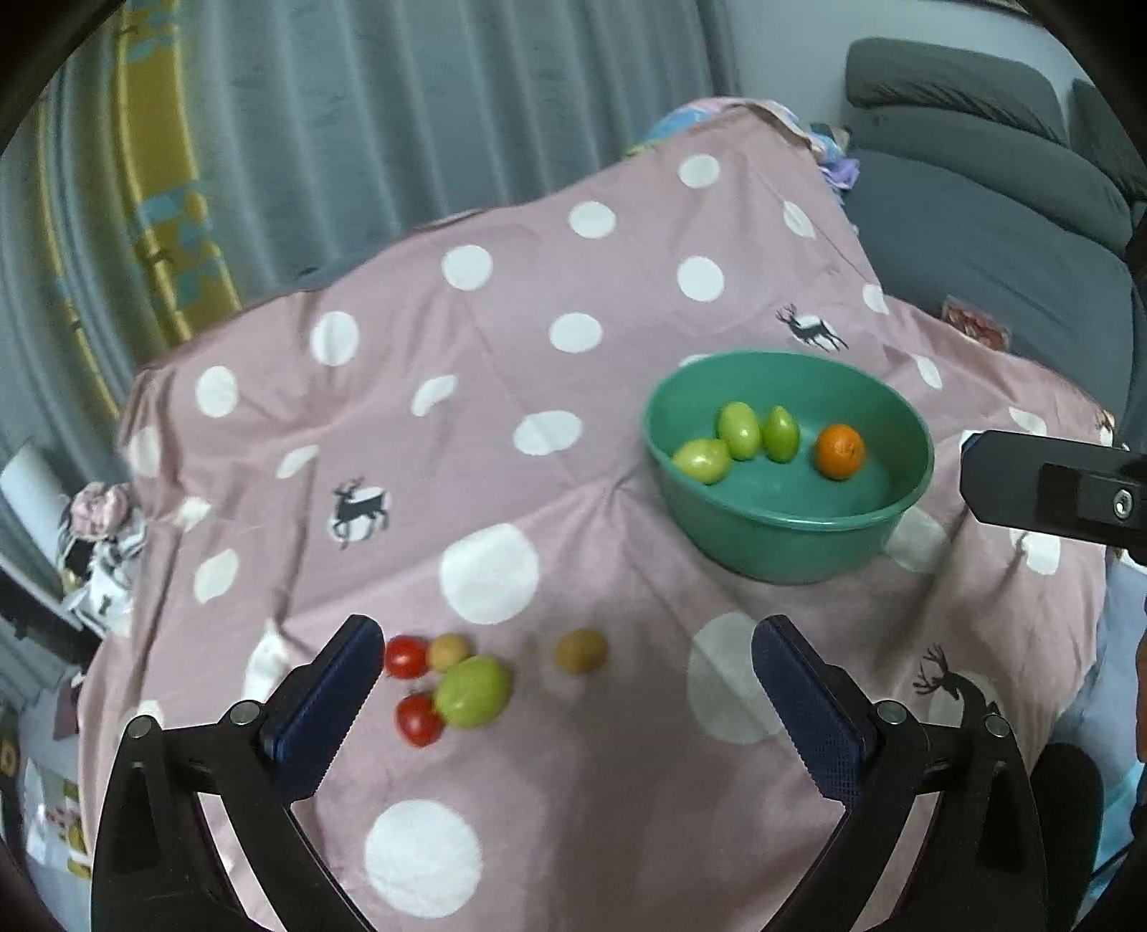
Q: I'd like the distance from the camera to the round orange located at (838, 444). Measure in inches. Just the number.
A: 11.8
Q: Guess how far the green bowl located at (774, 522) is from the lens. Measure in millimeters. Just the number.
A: 201
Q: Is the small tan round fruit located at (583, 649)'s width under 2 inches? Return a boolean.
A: True
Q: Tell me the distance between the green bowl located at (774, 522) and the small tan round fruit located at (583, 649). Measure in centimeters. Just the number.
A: 12.3
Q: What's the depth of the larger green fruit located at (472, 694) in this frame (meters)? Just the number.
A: 0.215
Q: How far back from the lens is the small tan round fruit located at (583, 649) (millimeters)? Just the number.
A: 235
